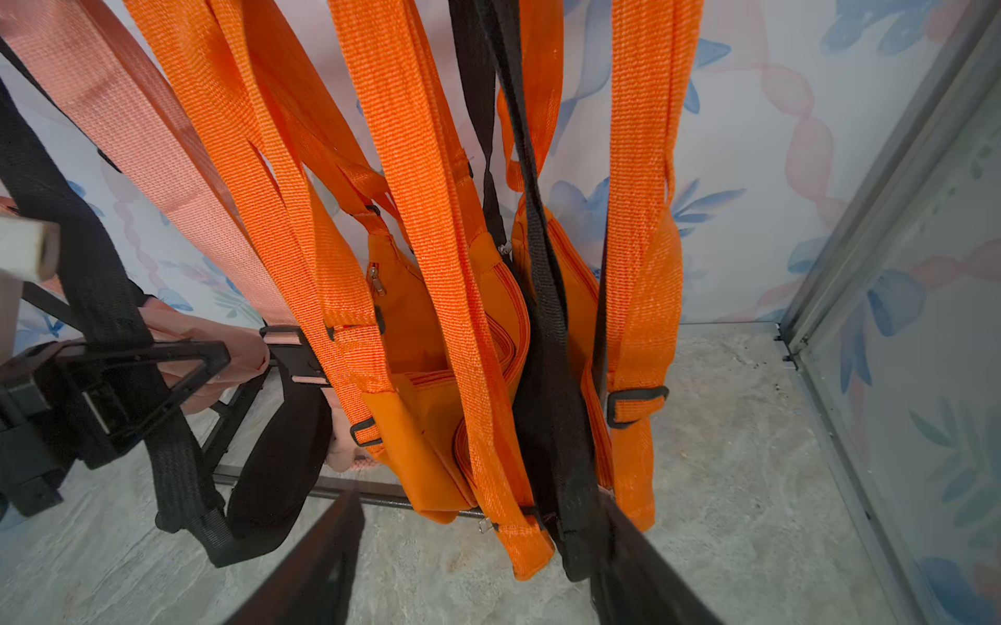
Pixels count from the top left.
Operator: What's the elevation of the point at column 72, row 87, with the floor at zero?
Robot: 16.9 inches
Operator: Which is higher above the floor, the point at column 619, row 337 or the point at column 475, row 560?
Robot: The point at column 619, row 337
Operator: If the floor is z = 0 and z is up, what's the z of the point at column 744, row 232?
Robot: 5.3 inches
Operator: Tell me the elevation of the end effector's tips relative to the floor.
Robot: 13.5 inches
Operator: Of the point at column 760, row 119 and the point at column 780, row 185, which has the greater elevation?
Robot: The point at column 760, row 119
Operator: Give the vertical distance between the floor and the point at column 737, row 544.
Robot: 0.0 inches
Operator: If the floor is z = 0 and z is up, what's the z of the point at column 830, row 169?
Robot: 7.8 inches
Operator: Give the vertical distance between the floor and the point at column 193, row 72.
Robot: 16.7 inches
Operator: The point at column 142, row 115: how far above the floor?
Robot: 16.1 inches
